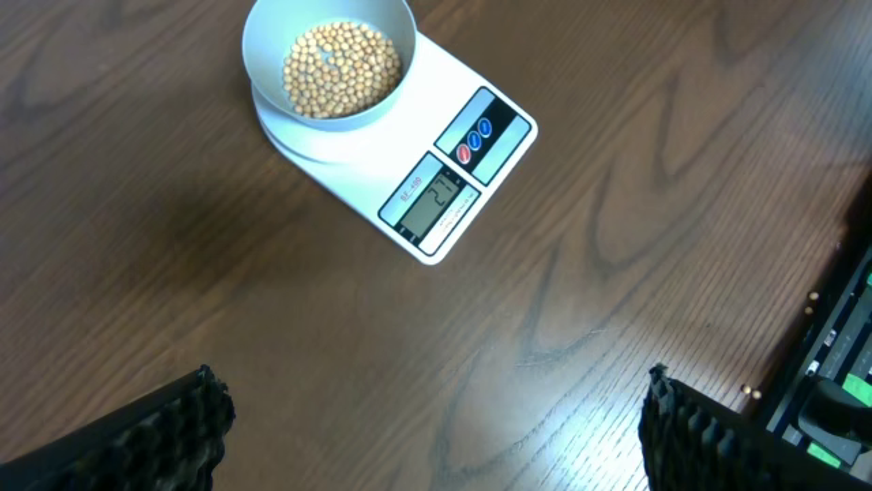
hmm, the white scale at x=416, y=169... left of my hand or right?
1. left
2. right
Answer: 1.
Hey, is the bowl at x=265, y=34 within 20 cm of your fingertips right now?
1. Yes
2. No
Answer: 2.
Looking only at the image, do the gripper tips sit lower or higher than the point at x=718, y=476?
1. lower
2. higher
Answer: 2.
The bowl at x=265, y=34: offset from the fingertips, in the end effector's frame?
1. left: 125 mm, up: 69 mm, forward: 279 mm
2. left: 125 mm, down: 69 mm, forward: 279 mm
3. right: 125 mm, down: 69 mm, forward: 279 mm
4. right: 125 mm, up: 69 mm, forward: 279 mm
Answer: 1.
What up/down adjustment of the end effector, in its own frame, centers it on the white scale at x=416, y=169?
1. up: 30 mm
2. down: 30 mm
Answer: 2.
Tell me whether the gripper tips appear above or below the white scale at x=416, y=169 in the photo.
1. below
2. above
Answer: 1.
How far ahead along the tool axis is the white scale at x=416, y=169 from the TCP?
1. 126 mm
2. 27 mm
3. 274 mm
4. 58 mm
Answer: 3.
